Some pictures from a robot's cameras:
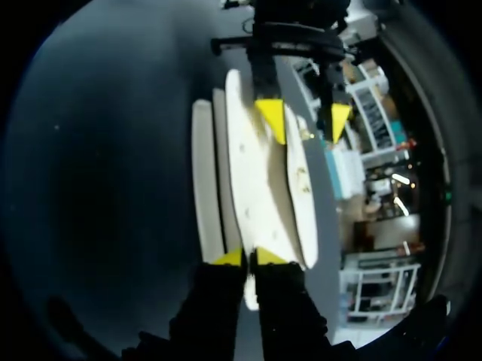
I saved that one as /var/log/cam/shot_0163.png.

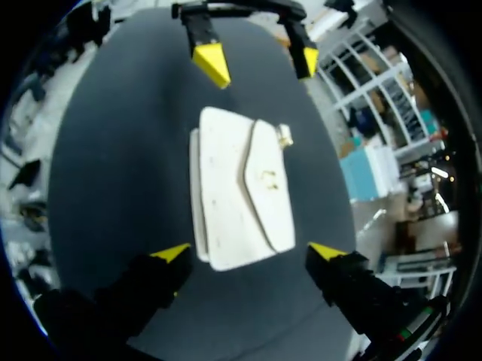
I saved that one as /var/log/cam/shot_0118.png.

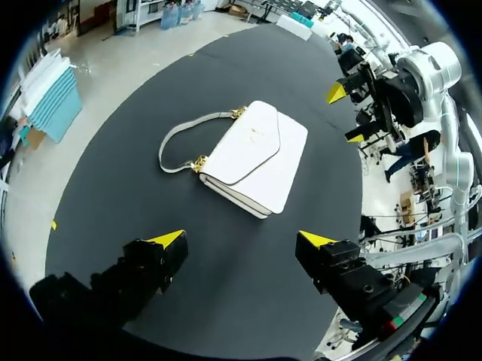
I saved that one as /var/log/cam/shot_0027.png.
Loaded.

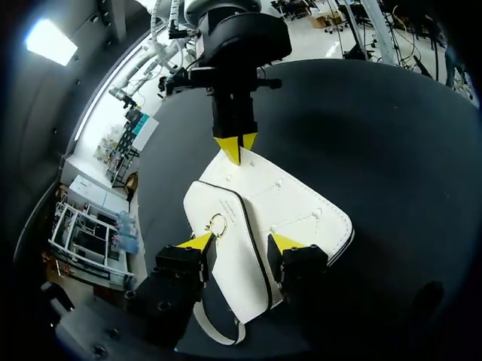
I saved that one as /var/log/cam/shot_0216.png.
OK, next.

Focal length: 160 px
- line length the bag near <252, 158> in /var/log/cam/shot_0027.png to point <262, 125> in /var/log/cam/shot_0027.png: 8 cm
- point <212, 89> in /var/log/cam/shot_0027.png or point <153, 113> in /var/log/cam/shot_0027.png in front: point <153, 113> in /var/log/cam/shot_0027.png
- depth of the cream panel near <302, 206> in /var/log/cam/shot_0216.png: 13 cm
